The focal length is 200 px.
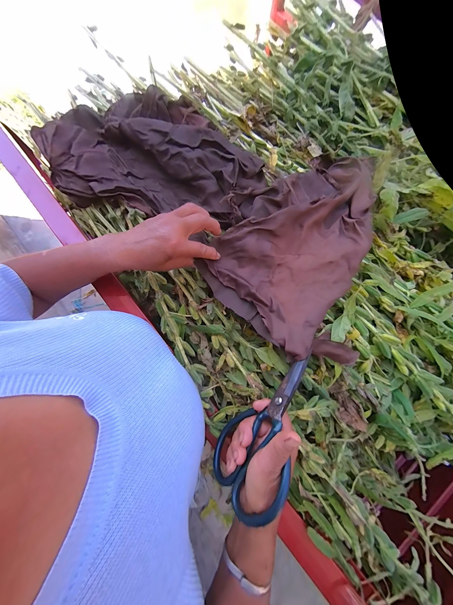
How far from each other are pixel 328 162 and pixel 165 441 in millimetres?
562

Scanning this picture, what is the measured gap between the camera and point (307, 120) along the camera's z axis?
0.491 meters

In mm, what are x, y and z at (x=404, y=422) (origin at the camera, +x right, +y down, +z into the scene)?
(251, 169, 283)

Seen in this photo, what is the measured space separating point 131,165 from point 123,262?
25.4 centimetres

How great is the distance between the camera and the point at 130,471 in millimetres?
176

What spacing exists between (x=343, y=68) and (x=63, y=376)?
2.697 feet

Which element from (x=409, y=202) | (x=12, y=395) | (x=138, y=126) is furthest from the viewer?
(x=409, y=202)

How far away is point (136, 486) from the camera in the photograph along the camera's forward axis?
173mm

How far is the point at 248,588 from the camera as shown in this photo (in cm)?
20.0

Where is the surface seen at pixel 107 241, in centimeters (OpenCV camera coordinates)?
(-15.8, -8.1, 26.7)

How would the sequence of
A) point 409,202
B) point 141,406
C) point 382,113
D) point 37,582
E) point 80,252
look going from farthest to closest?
point 382,113 > point 409,202 > point 80,252 > point 141,406 > point 37,582

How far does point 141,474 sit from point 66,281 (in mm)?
274

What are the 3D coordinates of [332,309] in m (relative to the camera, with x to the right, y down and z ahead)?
(0.174, 0.011, 0.330)

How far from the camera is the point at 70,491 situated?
145mm

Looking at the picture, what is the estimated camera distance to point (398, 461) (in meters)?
0.686

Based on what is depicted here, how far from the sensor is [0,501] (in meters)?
0.120

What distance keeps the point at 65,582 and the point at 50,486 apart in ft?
0.176

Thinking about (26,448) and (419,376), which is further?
(419,376)

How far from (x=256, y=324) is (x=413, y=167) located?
1.759ft

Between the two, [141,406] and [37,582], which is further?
[141,406]

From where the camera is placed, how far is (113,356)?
0.227 m

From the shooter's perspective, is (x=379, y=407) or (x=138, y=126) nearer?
(x=379, y=407)

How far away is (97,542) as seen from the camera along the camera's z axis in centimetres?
14.1
